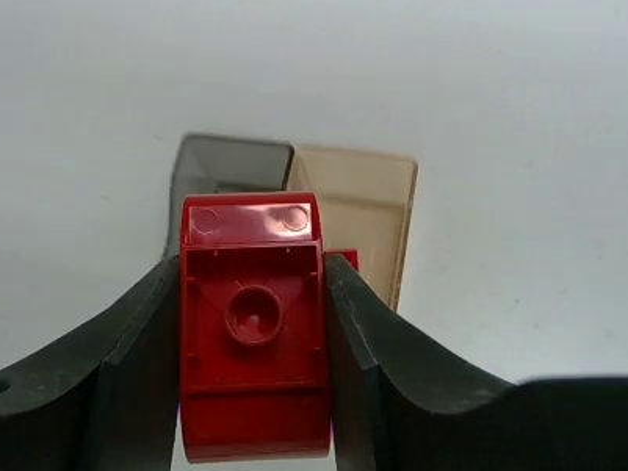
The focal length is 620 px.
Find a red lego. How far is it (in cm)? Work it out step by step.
Pixel: (256, 391)
Edge pixels: (247, 194), (257, 456)
Apparent span = √((257 - 247)² + (456 - 194)²) = 262 px
Physical span ≈ 5.9 cm
Distance = focal length · physical span / apparent span = 620 · 5.9 / 262 = 14.0 cm
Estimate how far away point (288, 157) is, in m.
0.408
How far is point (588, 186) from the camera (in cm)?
43.1
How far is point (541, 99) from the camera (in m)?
0.466
